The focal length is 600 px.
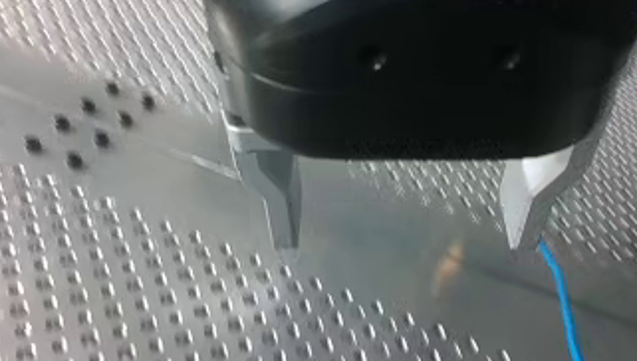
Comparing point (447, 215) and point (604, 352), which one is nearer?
point (604, 352)

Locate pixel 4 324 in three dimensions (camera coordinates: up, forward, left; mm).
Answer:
(-71, 306, 154)

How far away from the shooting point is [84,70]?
1.652 ft

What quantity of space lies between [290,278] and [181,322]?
0.071 meters

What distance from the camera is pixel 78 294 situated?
1.080 ft

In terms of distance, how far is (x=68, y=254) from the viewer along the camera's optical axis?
1.144 feet

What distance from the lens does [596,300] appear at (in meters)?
0.404

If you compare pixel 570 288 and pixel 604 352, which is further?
pixel 570 288

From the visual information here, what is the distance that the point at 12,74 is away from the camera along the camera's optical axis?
1.566 ft

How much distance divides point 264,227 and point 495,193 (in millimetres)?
199

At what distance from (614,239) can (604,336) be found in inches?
4.53

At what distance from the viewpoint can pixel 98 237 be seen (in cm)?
36.4

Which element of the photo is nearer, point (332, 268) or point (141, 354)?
point (141, 354)

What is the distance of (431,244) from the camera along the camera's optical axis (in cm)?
41.7

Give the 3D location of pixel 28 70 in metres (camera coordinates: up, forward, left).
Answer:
(0.084, 0.487, 0.222)

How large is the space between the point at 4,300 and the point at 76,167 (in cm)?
11.5

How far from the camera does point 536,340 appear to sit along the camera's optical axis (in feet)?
1.194

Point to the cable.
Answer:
[568, 330]
